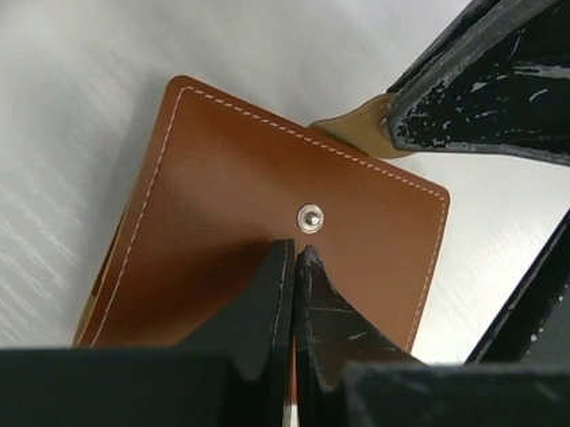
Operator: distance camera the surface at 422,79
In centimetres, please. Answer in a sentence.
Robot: The surface at 422,79 appears at a camera distance of 12.3 centimetres.
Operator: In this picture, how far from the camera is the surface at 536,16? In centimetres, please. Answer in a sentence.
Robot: The surface at 536,16 sits 9.9 centimetres from the camera.
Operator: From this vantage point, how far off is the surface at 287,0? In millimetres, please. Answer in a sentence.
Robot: The z-distance from the camera to the surface at 287,0 is 174 millimetres.
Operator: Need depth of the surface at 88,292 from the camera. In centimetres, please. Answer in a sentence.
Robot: Measured from the camera, the surface at 88,292 is 14.7 centimetres away.
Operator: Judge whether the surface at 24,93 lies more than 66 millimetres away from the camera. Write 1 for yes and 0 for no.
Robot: 1
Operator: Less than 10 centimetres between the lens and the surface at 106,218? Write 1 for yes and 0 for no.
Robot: 0
